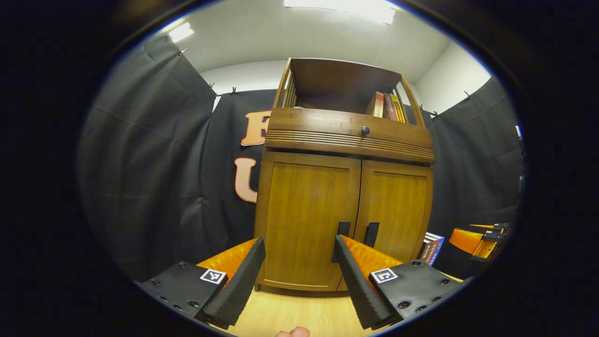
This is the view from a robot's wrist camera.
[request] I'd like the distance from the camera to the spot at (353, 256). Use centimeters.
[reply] 10.0 cm
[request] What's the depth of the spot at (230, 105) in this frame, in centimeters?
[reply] 108.0 cm
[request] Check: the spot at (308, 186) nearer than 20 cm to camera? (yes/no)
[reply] no
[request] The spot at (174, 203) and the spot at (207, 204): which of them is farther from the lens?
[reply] the spot at (207, 204)
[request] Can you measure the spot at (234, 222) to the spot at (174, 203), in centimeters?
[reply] 45.9 cm
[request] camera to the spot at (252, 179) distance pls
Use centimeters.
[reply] 93.0 cm
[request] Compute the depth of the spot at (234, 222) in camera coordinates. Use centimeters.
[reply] 94.4 cm
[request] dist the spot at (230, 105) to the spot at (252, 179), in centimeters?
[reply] 76.4 cm
